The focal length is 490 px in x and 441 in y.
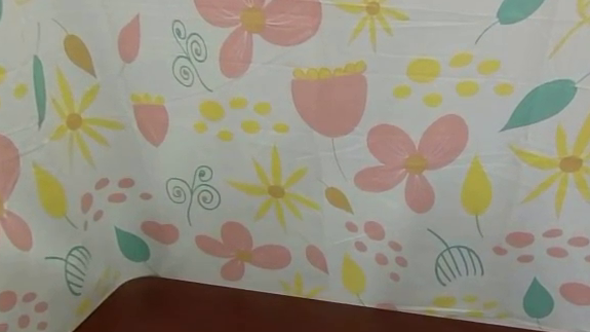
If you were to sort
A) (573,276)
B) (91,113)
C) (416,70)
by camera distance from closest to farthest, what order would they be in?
(416,70)
(573,276)
(91,113)

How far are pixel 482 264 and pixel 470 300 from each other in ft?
0.284

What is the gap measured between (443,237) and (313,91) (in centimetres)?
27.2

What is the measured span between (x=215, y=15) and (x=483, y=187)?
374mm

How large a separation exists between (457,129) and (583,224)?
201 mm

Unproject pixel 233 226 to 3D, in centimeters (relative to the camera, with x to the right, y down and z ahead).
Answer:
(-9.0, 10.0, 73.3)

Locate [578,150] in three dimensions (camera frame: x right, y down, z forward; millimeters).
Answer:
(306, -20, 502)

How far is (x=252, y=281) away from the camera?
794mm

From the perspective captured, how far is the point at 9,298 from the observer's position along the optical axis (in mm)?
582

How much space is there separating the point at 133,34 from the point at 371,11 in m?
0.300

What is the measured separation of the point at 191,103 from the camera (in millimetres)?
652

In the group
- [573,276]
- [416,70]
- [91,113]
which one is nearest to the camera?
[416,70]

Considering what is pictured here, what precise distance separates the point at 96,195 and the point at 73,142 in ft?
0.337

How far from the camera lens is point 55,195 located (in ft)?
2.142

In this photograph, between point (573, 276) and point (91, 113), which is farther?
point (91, 113)

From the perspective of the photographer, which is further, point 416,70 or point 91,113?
point 91,113

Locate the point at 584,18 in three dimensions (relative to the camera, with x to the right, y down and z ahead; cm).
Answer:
(26.6, -15.1, 44.5)

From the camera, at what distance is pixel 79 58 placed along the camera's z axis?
2.205 feet

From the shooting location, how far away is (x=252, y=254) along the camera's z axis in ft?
2.489

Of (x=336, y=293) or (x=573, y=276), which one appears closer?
(x=573, y=276)

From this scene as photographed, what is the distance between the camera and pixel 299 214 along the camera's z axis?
2.231 ft

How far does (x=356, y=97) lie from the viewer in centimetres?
55.9

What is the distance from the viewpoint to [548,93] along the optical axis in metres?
0.487
